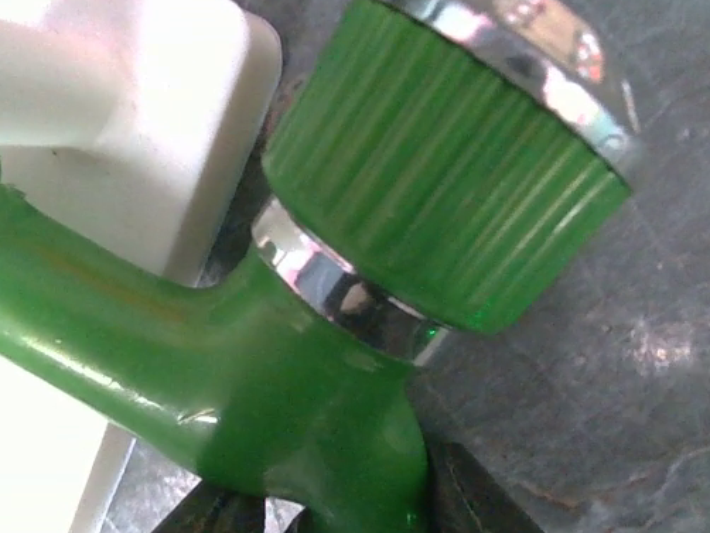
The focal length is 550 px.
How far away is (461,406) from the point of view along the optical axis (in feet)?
0.302

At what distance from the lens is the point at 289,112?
0.235 feet

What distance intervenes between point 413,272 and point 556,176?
0.059 ft

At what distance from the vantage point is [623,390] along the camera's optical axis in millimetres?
88

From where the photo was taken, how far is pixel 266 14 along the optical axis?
0.282 ft

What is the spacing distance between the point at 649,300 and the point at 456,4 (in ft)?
0.179

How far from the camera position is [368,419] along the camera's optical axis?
7.7cm

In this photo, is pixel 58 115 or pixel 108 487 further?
pixel 108 487

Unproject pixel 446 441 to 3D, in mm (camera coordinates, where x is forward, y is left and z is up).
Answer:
(91, -15, -29)

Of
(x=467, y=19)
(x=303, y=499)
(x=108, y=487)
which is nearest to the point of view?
(x=467, y=19)

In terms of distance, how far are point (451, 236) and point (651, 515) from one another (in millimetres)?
65

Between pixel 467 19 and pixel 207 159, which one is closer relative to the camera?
pixel 467 19

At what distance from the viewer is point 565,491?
3.63 inches

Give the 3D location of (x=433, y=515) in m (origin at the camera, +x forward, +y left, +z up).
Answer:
(0.084, -0.012, -0.038)

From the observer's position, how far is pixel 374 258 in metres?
0.063

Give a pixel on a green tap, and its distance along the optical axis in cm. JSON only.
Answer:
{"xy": [286, 335], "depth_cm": 7.0}

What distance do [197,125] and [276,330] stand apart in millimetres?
32

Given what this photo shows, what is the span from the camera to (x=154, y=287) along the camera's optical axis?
74 mm
